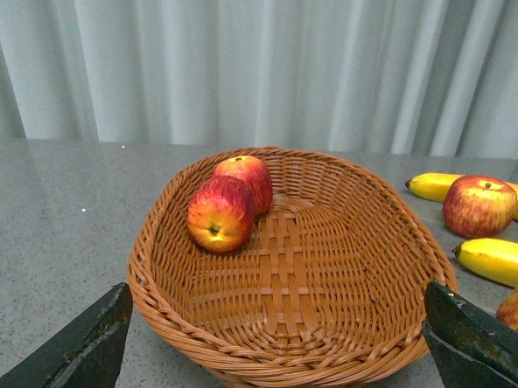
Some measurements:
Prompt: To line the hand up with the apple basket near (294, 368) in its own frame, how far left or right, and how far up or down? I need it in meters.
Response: right by 0.018 m, then down by 0.084 m

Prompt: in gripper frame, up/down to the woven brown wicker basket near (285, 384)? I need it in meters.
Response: down by 0.087 m

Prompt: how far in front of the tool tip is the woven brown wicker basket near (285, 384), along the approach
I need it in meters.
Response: 0.028 m

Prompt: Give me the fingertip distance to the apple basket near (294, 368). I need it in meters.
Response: 0.093 m

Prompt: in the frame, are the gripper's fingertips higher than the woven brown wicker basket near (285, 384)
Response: yes

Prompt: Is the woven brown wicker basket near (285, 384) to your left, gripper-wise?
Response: no

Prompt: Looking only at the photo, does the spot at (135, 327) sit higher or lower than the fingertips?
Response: lower

